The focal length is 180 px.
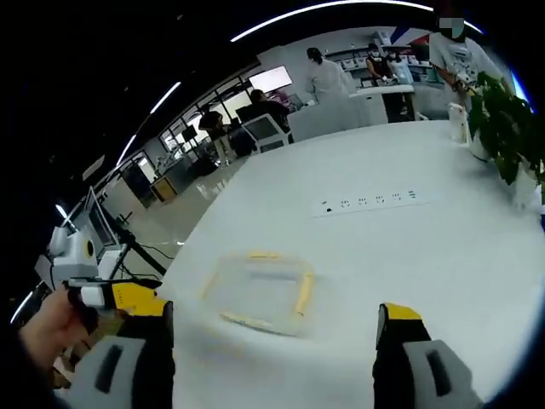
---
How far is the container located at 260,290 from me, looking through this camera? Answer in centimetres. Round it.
32

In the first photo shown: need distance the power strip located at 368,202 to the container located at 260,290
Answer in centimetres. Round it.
30

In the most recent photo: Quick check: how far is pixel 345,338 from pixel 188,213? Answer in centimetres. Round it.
303

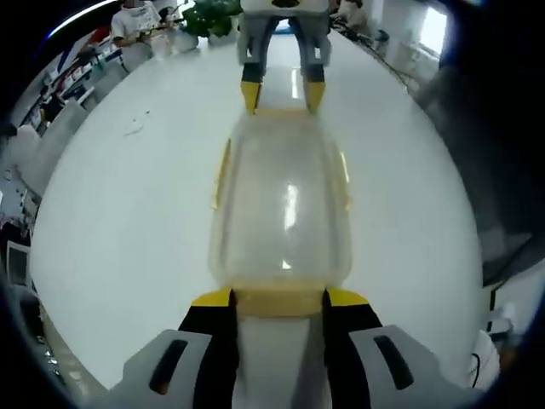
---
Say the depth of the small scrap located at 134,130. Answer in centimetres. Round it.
24

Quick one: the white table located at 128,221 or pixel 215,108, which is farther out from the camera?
pixel 215,108

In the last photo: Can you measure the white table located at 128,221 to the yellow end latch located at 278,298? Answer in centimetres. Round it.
20

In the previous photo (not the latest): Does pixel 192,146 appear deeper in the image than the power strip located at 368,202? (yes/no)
yes

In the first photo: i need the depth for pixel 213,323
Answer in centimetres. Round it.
30

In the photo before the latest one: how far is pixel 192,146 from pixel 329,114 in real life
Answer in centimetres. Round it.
440

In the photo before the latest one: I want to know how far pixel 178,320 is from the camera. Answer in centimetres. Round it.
33

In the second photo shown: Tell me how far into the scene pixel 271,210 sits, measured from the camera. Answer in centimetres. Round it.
15

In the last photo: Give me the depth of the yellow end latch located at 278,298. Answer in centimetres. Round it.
11

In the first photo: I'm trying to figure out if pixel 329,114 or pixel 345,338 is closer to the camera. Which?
pixel 345,338

